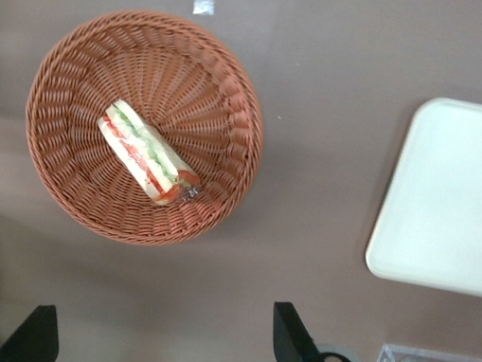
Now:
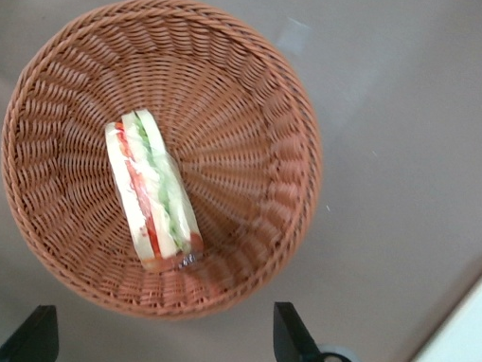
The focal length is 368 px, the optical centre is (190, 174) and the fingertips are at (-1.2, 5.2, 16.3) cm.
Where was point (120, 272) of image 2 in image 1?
[150, 219]
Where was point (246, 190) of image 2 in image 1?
[213, 127]
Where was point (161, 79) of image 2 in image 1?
[122, 73]
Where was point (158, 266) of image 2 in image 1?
[173, 203]
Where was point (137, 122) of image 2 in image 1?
[118, 111]
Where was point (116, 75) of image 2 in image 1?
[90, 82]
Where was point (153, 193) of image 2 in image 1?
[144, 154]
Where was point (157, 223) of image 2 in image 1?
[154, 172]
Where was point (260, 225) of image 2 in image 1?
[233, 148]
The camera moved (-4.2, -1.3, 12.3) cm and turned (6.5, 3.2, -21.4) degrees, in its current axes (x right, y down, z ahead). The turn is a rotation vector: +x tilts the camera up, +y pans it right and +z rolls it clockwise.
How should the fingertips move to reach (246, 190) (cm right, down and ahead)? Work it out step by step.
Match in image 1: (213, 127)
Lens distortion: small
With the camera's turn undone = (213, 127) rotated by (-6.5, -3.2, 21.4) degrees = (201, 176)
Disparity in x = 201 - 246 = -45 px
Pixels from centre = 201 - 190 = 11 px
Depth = (focal length · move right - pixels from centre · move ahead) / disparity = (368 · (-4.2) - 11 · 12.3) / (-45) = (-1545.6 - 135.3) / (-45) = -1680.9 / (-45) = 37.4 cm
Right of the camera = (x - centre x) · depth / focal length = (246 - 190) · 37.4 / 368 = 5.7 cm
Down from the camera = (y - centre y) · depth / focal length = (190 - 174) · 37.4 / 368 = 1.6 cm
Offset = (right, down, depth) - fingertips = (5.7, 1.6, 37.4) - (-1.2, 5.2, 16.3) = (6.9, -3.6, 21.1) cm
Is that point where the fingertips would close? no
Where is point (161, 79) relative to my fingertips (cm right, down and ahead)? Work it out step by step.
Match in image 1: (122, 73)
Lens distortion: small
With the camera's turn undone = (122, 73) rotated by (-6.5, -3.2, 21.4) degrees = (137, 94)
Disparity in x = 137 - 161 = -24 px
Pixels from centre = 137 - 190 = -53 px
Depth = (focal length · move right - pixels from centre · move ahead) / disparity = (368 · (-4.2) - (-53) · 12.3) / (-24) = (-1545.6 - (-651.9)) / (-24) = -893.7 / (-24) = 37.2 cm
Right of the camera = (x - centre x) · depth / focal length = (161 - 190) · 37.2 / 368 = -2.9 cm
Down from the camera = (y - centre y) · depth / focal length = (79 - 174) · 37.2 / 368 = -9.6 cm
Offset = (right, down, depth) - fingertips = (-2.9, -9.6, 37.2) - (-1.2, 5.2, 16.3) = (-1.7, -14.8, 20.9) cm
Is that point where the fingertips would close? no
